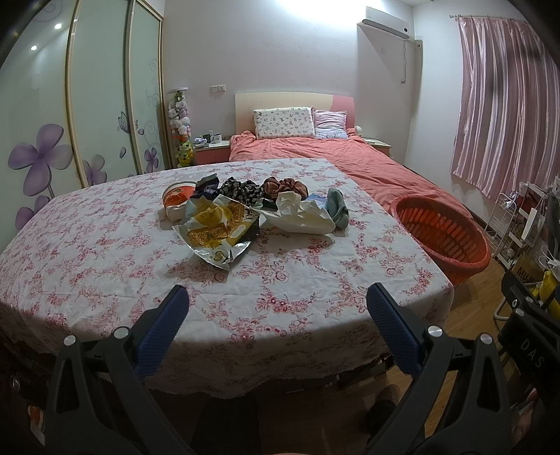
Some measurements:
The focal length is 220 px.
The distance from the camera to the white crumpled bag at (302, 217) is 0.31 meters.
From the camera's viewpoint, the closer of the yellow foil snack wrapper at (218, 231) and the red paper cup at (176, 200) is the yellow foil snack wrapper.
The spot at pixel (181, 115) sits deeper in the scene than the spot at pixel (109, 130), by 0.92 meters.
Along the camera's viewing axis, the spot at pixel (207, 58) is 1.79 meters out.
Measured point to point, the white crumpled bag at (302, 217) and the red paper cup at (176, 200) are 0.24 meters apart.
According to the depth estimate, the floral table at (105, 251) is 0.28 meters from the camera.
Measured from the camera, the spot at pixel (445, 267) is 0.29 meters away.
